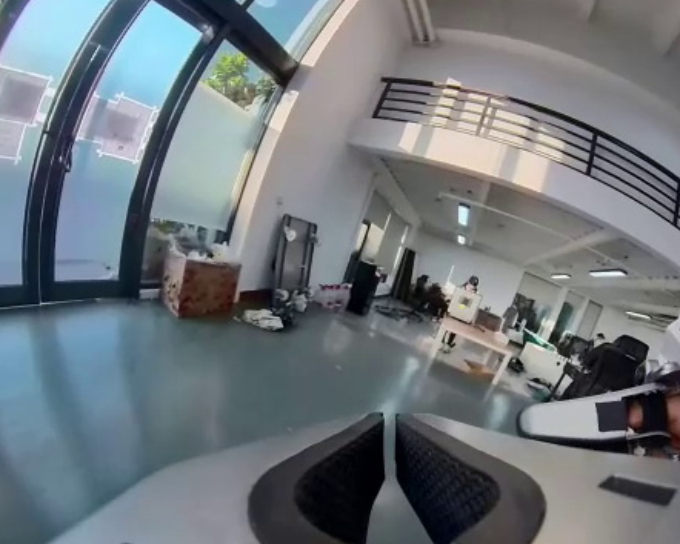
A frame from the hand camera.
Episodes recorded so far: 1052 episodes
### What is the Euclidean distance between the point at (586, 389) and the cardboard box at (202, 285) in m? Just the number.
3.62

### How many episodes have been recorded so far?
So far, 1052 episodes have been recorded.

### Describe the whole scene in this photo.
The camera looks across a bright, open indoor space with a shiny grey-green floor, tall dark-framed glass doors on the left and a railed balcony above. A box and some clutter sit against the wall, while tables, chairs and other work items fill the area under the balcony. The view is tilted and curved, with the gripper at the bottom.

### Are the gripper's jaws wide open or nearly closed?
Nearly closed

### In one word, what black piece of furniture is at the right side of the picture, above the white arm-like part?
Chair

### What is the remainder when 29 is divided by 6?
The remainder is 5.

